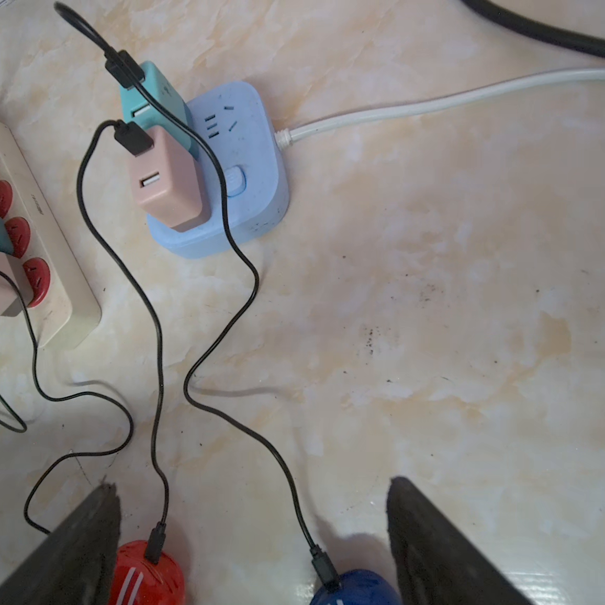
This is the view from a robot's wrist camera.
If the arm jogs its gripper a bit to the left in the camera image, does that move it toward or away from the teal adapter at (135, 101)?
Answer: toward
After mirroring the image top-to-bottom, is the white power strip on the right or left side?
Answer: left
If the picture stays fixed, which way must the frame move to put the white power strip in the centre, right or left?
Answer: left
